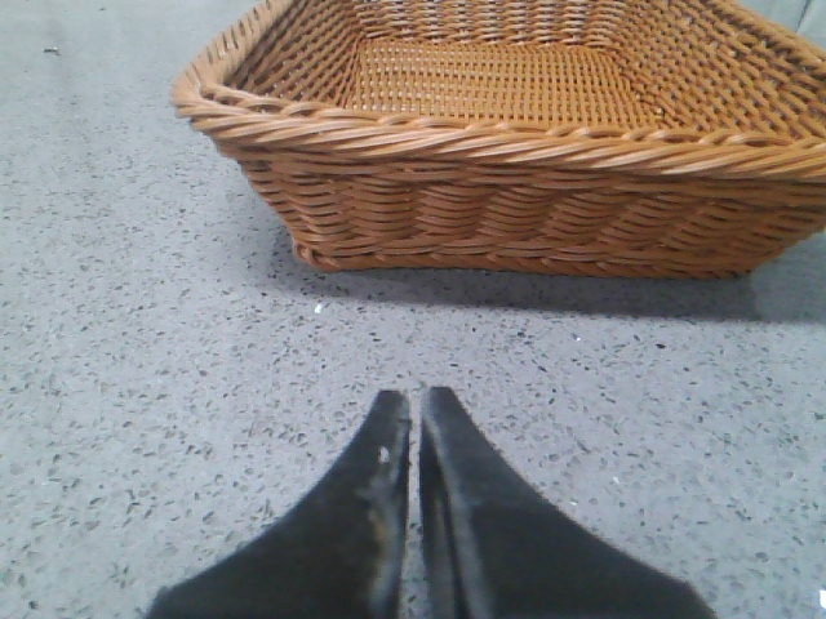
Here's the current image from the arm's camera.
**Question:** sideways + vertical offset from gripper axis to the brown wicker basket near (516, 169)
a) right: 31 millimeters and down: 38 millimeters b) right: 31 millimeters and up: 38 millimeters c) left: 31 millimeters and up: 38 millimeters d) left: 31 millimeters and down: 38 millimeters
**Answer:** b

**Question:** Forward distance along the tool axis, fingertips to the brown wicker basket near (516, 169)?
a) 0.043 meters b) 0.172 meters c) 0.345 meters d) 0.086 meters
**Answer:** d

